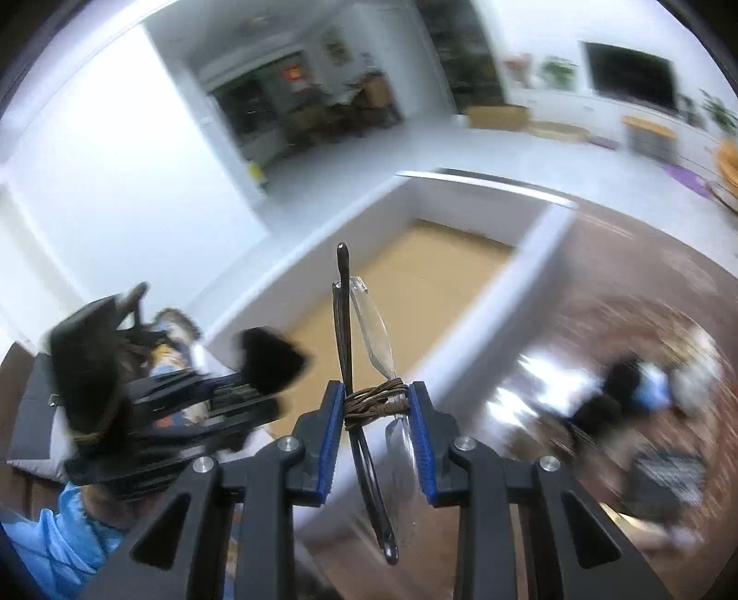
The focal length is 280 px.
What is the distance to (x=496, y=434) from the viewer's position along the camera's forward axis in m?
0.24

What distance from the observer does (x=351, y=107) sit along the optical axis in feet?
11.01

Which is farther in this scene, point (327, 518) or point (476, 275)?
point (476, 275)

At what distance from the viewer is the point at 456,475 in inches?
2.65

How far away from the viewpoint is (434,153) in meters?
2.23

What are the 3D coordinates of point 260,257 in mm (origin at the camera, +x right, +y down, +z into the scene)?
(-869, -454, 2041)

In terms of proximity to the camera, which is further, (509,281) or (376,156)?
(376,156)

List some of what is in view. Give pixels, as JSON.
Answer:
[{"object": "dark wooden table", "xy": [646, 276]}]

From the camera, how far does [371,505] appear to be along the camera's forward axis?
0.342ft

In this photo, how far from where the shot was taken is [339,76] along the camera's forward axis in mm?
3323

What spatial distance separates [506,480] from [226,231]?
2.34 m

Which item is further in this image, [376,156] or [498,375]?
[376,156]

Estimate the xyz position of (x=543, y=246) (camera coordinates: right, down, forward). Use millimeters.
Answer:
(173, -71, 244)

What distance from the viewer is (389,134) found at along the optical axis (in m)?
3.18

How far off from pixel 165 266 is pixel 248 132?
335.3cm

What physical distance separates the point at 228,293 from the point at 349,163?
6.564 ft

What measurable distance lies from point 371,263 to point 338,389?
41.0cm

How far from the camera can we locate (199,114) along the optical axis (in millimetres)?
2212
